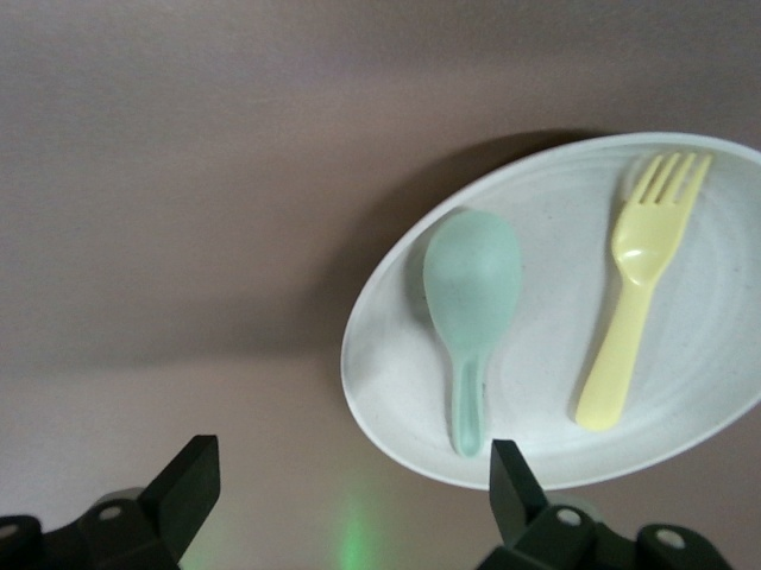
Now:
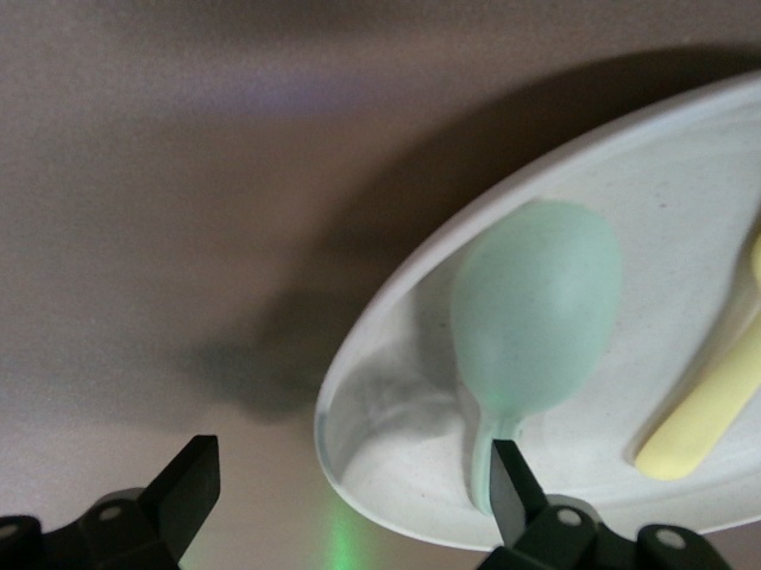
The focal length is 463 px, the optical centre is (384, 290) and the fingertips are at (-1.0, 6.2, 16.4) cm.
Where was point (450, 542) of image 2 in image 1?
[437, 475]
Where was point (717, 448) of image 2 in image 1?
[628, 398]
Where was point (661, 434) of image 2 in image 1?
[588, 388]
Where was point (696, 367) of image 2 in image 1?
[599, 331]
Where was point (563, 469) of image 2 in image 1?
[523, 425]
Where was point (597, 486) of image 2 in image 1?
[550, 439]
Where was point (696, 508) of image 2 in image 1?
[623, 454]
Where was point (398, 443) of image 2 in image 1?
[396, 382]
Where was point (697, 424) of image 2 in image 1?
[609, 376]
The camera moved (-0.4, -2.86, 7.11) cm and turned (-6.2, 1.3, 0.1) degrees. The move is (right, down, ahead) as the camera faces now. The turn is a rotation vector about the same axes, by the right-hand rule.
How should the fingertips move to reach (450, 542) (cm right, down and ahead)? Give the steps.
Match in image 1: (437, 475)
Lens distortion: small
With the camera's turn undone = (437, 475) rotated by (6.2, -1.3, -0.1) degrees = (425, 419)
Disparity in y = 419 - 542 = -123 px
Pixels from centre = 419 - 290 = 129 px
Depth = (focal length * move down - pixels from centre * move ahead) / disparity = (463 * (-2.86) - 129 * 7.11) / (-123) = (-1324.18 - 917.19) / (-123) = -2241.37 / (-123) = 18.2 cm
Right of the camera = (x - centre x) * depth / focal length = (450 - 384) * 18.2 / 463 = 2.6 cm
Down from the camera = (y - centre y) * depth / focal length = (542 - 290) * 18.2 / 463 = 9.9 cm
From the fingertips = (right, down, depth) - fingertips = (2.6, 9.9, 18.2) - (-1.0, 6.2, 16.4) = (3.6, 3.7, 1.8) cm
Would the fingertips close on that exact spot? no
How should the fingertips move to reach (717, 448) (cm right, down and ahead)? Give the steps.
Match in image 1: (628, 398)
Lens distortion: small
With the camera's turn undone = (628, 398) rotated by (6.2, -1.3, -0.1) degrees = (610, 345)
Disparity in x = 610 - 717 = -107 px
Pixels from centre = 610 - 384 = 226 px
Depth = (focal length * move right - pixels from centre * move ahead) / disparity = (463 * (-0.4) - 226 * 7.11) / (-107) = (-185.2 - 1606.86) / (-107) = -1792.06 / (-107) = 16.7 cm
Right of the camera: about 12.2 cm
Down from the camera: about 5.8 cm
From the fingertips = (right, down, depth) - fingertips = (12.2, 5.8, 16.7) - (-1.0, 6.2, 16.4) = (13.2, -0.4, 0.3) cm
Would the fingertips close on that exact spot? no
